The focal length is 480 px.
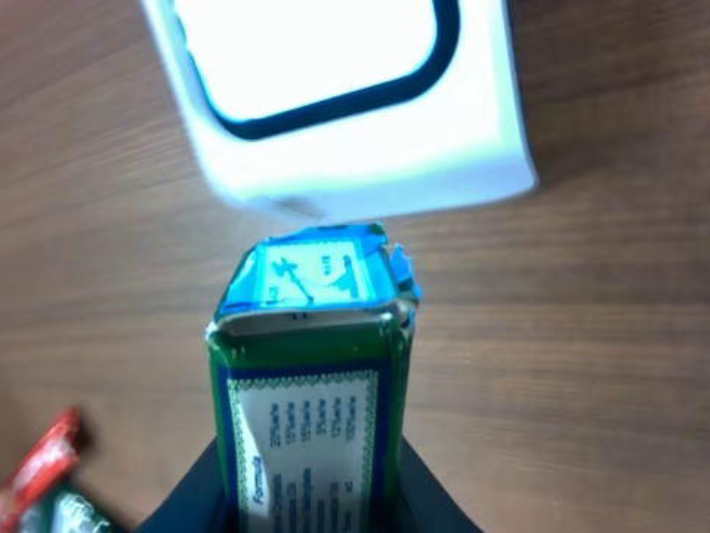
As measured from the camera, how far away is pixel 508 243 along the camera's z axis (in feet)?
0.562

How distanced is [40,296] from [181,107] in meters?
0.168

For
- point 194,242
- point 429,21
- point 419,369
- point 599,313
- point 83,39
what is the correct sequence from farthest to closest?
point 83,39
point 194,242
point 419,369
point 599,313
point 429,21

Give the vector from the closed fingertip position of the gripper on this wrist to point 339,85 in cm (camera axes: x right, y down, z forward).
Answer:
(0.5, -8.0, 2.5)

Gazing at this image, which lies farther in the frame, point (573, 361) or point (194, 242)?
point (194, 242)

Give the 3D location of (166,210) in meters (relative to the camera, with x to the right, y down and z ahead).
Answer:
(-0.097, -0.029, 0.239)

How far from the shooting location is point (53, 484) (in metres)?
0.292

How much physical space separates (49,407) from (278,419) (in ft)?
1.043

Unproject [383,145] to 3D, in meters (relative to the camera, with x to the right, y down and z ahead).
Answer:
(0.007, -0.030, 0.121)

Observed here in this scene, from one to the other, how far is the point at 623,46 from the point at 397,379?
0.144 m

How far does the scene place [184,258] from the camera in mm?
237

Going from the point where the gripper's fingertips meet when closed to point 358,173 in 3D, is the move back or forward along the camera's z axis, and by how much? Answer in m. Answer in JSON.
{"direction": "forward", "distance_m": 0.033}

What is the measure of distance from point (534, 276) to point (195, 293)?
156 millimetres

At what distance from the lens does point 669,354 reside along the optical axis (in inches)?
6.10

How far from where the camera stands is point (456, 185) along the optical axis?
142 millimetres

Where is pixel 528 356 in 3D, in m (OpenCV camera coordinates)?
(0.060, 0.031, 0.172)

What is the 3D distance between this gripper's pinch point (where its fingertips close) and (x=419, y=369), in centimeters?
10.0

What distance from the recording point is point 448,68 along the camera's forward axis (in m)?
0.110

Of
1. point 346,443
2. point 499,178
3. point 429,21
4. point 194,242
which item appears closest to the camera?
point 346,443

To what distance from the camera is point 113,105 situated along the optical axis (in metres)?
0.249

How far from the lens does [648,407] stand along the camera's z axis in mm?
159

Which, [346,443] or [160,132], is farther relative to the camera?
[160,132]

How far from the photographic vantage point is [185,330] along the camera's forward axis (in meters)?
0.241

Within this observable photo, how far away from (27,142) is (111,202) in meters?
0.090

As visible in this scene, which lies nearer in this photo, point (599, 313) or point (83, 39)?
point (599, 313)

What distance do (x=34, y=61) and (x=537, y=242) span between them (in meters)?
0.304

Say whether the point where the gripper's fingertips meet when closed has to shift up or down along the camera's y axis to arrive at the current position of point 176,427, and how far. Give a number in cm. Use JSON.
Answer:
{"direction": "down", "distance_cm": 5.2}
